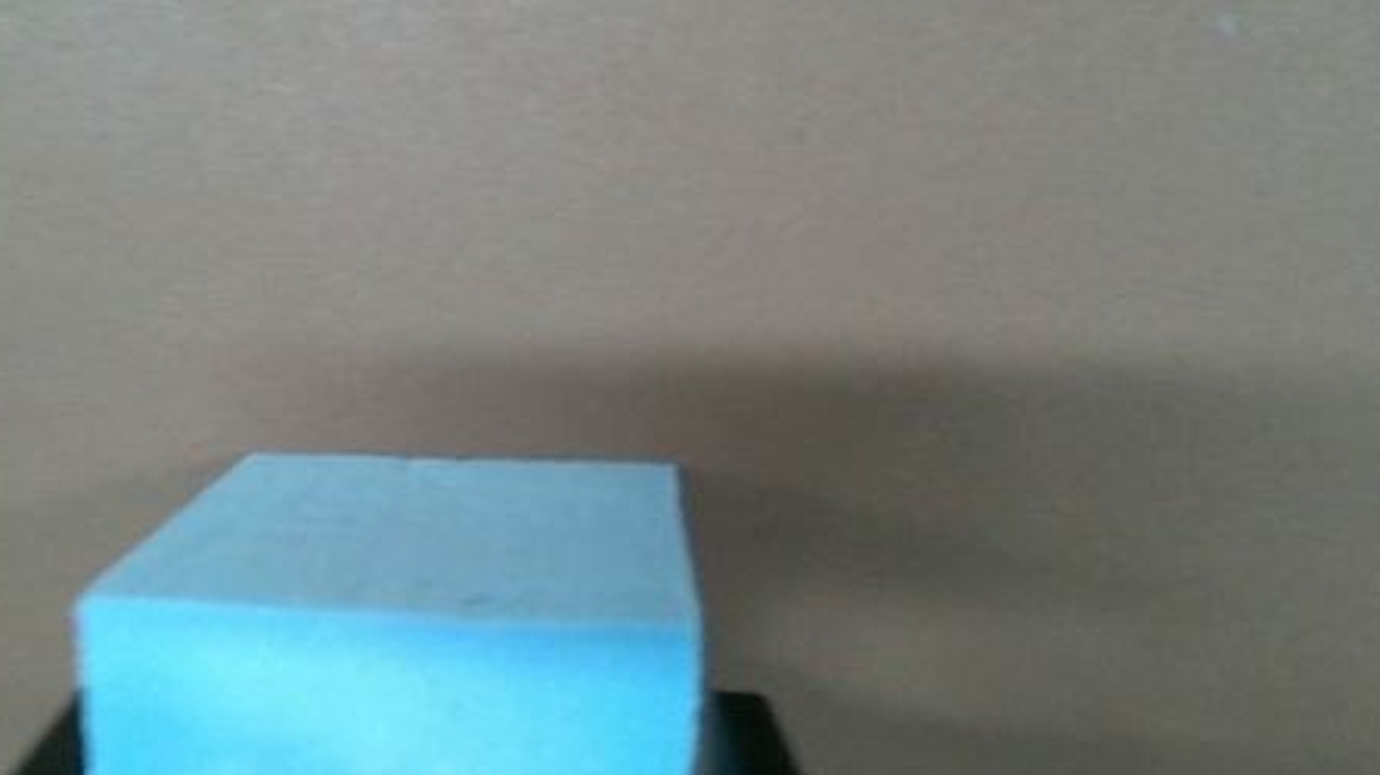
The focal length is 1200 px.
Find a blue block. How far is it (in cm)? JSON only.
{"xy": [392, 689], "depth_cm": 12.2}
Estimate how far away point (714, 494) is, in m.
0.169
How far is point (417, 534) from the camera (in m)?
0.149
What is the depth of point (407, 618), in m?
0.123
